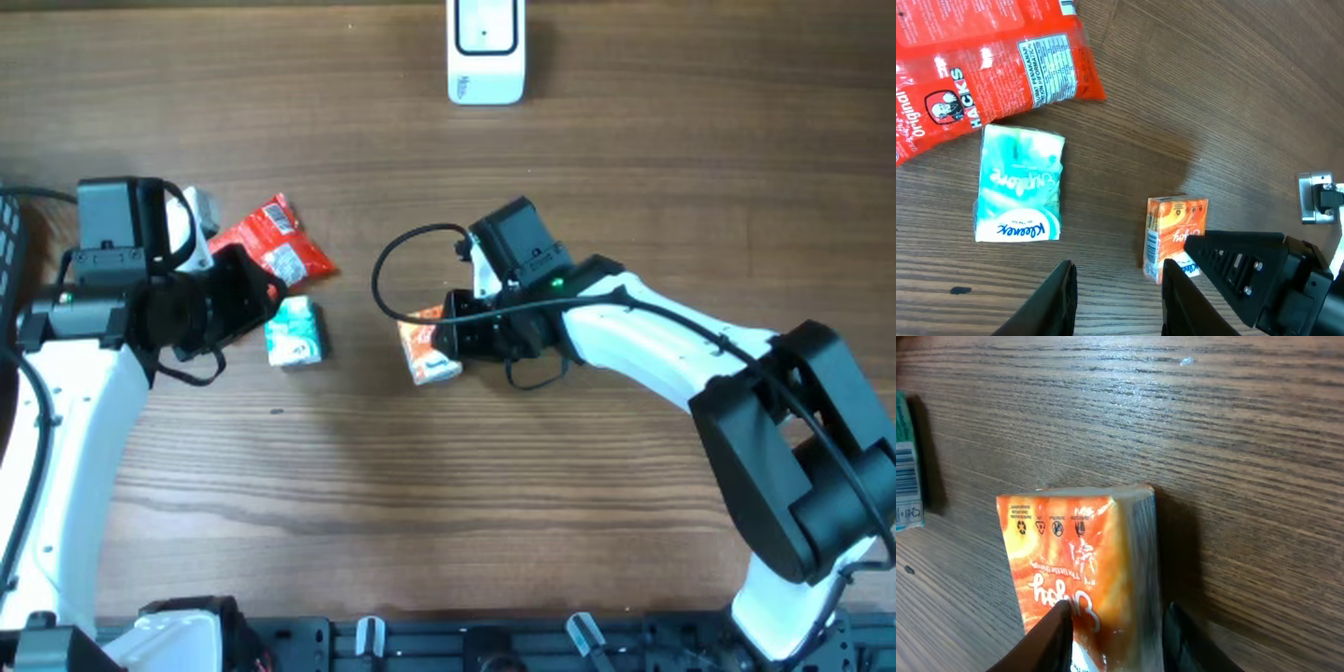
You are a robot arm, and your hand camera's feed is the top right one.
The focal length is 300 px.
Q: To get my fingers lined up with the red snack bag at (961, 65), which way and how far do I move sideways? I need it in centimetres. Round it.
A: 8cm to the left
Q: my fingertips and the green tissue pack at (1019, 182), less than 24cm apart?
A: Yes
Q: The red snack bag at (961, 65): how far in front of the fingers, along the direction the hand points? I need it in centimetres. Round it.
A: Approximately 10cm
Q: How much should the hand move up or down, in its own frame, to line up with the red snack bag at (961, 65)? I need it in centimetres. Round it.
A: 5cm up
